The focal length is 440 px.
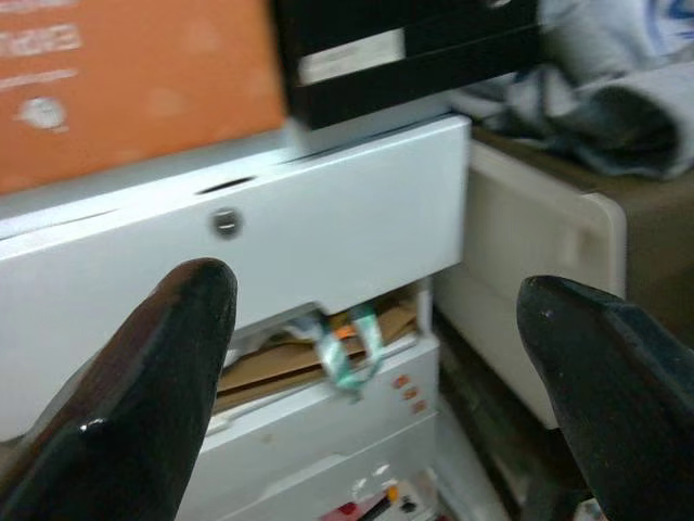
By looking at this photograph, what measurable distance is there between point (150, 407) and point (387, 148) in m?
0.356

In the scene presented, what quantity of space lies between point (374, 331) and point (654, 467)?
0.501 m

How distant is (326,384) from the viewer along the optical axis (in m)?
0.580

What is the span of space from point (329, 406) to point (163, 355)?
554mm

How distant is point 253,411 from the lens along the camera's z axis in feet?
1.853

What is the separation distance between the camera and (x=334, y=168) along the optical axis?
1.234 ft

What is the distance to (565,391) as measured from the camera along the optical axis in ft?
0.270

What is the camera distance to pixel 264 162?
0.377 m

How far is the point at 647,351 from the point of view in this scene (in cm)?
6.5

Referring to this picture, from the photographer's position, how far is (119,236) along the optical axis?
1.088ft

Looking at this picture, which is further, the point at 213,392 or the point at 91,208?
the point at 91,208

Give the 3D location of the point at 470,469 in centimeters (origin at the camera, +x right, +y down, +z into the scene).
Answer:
(20.8, 36.7, 77.3)

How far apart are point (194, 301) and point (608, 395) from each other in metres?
0.071

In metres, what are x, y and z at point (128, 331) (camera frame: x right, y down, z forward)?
(-0.034, 0.011, 0.067)

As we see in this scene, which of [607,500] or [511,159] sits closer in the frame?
[607,500]

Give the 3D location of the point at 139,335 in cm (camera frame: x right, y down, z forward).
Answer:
(-3.2, 1.1, 6.6)

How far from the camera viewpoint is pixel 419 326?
60.5 cm

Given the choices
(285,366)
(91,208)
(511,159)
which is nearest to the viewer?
(91,208)

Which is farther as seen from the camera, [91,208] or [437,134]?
[437,134]

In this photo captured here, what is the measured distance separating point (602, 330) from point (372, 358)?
1.631 ft

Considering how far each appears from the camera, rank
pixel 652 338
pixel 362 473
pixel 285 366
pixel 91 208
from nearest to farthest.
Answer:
pixel 652 338 → pixel 91 208 → pixel 285 366 → pixel 362 473

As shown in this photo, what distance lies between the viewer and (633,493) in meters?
0.066
